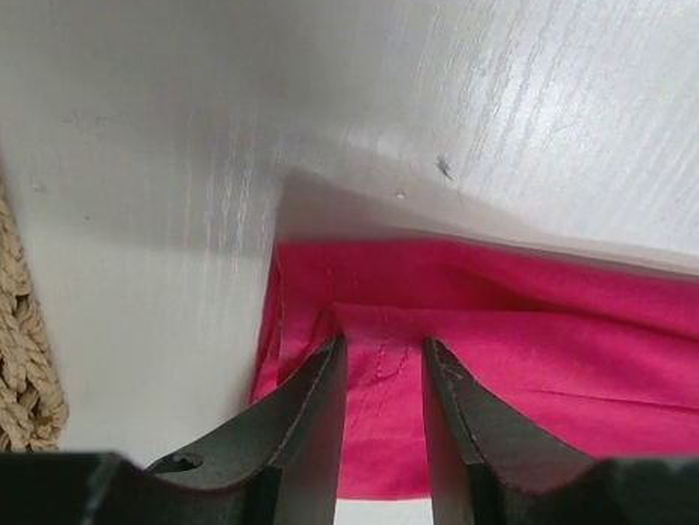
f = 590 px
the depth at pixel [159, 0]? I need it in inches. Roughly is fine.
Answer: 5 in
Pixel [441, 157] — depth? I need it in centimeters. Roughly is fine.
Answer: 15 cm
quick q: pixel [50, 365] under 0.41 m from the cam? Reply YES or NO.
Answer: YES
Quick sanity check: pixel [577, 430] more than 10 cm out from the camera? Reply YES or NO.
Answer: YES
